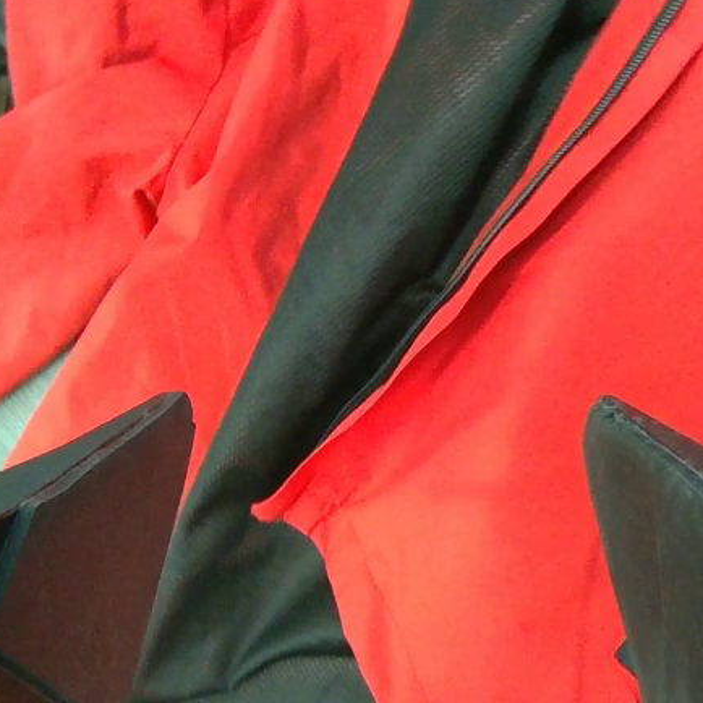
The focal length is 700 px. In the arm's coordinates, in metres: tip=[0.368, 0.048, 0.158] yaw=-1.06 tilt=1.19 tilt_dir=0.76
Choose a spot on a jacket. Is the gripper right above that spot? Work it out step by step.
Jacket: pixel (669, 169)
Spot straight below the gripper: (556, 443)
Error right in the picture ≈ 0.046 m
Error up in the picture ≈ 0.089 m
Picture right, in the arm's axes = (cos(yaw), sin(yaw)) = (cos(-1.06), sin(-1.06)) = (0.489, -0.872)
Picture up, in the arm's axes = (-sin(yaw), cos(yaw)) = (0.872, 0.489)
Move = error right * picture right + error up * picture up = 0.046 * (0.489, -0.872) + 0.089 * (0.872, 0.489) = (0.100, 0.003) m
Goal = tip + move = (0.368, 0.048) + (0.100, 0.003) = (0.468, 0.051) m
Distance to move = sqrt(0.100^2 + 0.003^2) = 0.100 m
Lined up (within 0.02 m)? 0.100 >= 0.02, so no
